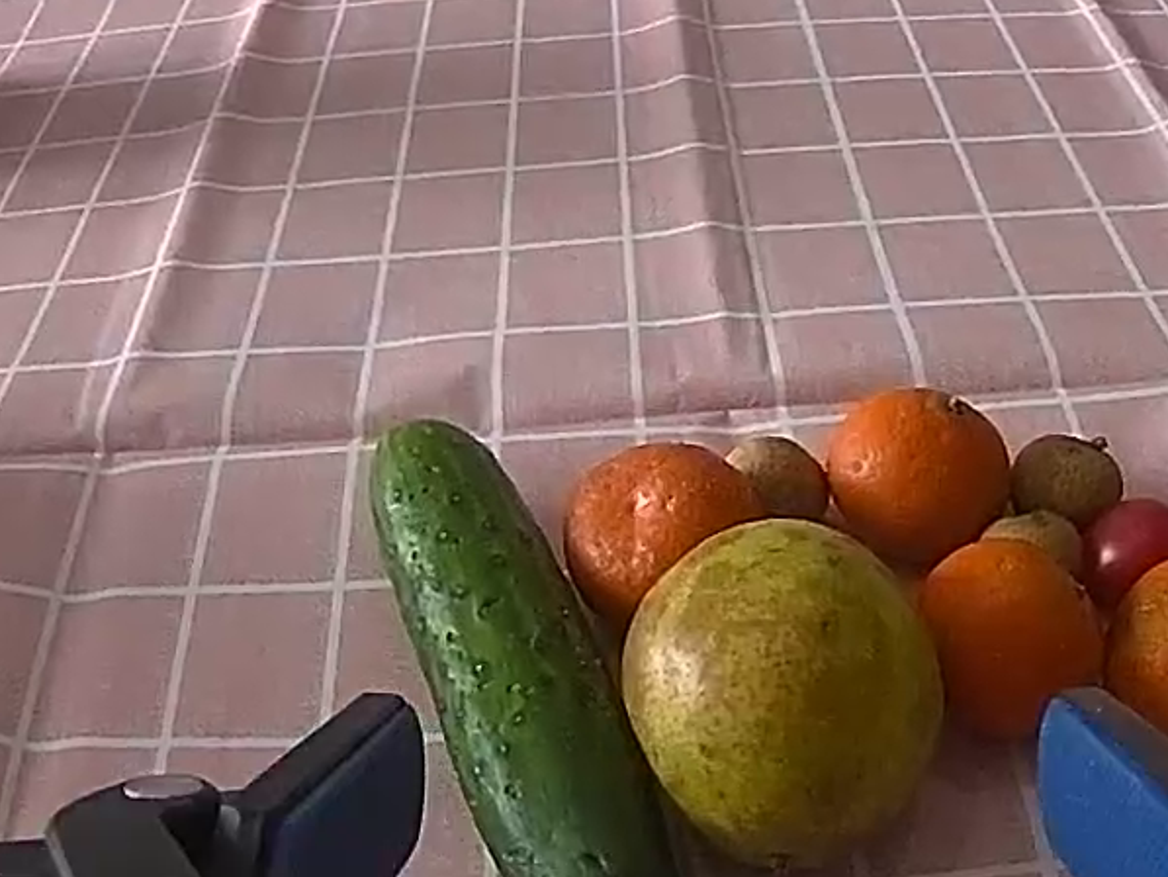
- From the camera's view, which of the two is not the rightmost: the green cucumber or the large yellow-green fruit located at (781, 668)?
= the green cucumber
- In the image, which direction should the large yellow-green fruit located at (781, 668) be nudged to increase its distance from the green cucumber, right or left?
= right
- If the small red fruit located at (1139, 535) had to be moved to sit on the centre marker, should it go left or right?
= left
